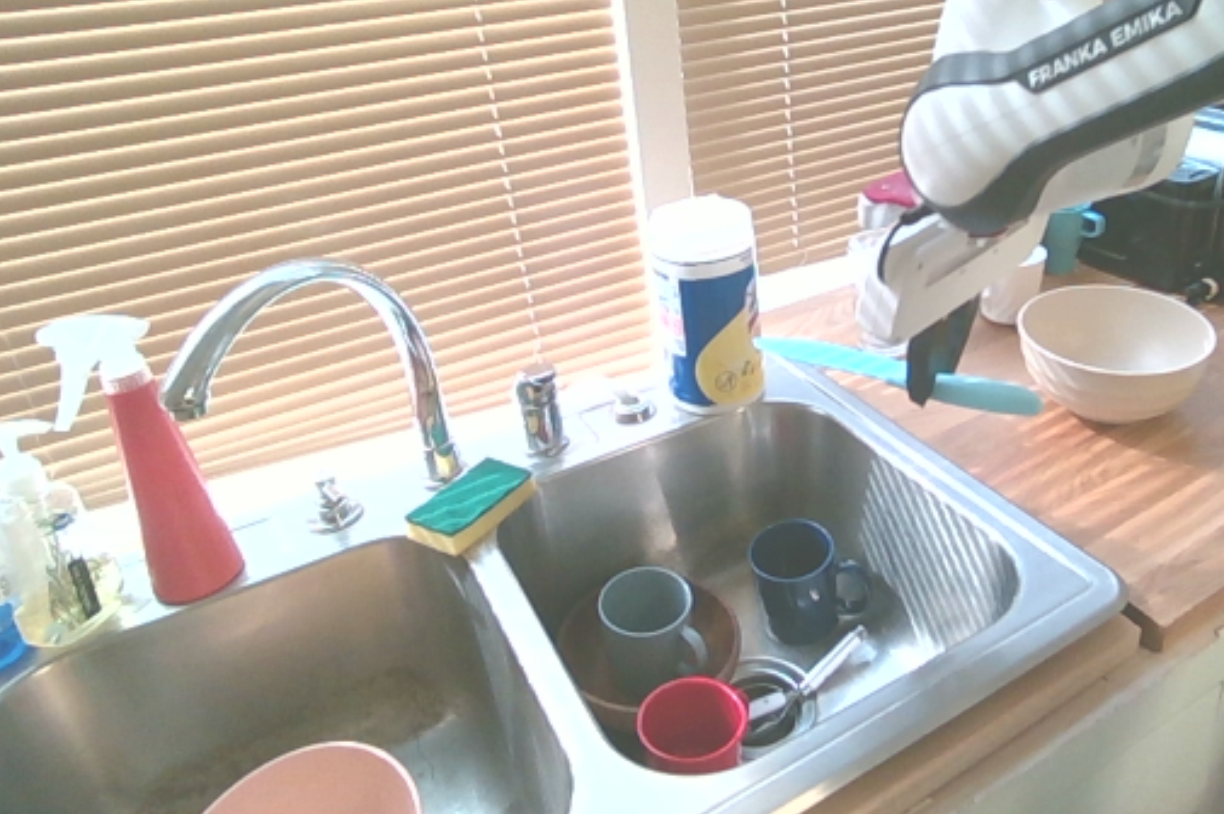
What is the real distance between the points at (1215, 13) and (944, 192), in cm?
16.3
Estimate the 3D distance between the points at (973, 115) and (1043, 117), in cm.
3.9
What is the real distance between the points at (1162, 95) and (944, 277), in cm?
27.2
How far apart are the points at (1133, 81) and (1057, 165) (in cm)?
5.7
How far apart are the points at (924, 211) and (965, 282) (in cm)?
8.7
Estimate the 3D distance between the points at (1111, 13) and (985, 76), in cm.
7.4
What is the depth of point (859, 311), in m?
0.662
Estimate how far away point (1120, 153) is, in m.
0.524
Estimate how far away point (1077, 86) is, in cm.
44.8
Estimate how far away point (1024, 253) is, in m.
0.756
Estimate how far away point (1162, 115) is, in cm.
42.4
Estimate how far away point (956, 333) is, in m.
0.748
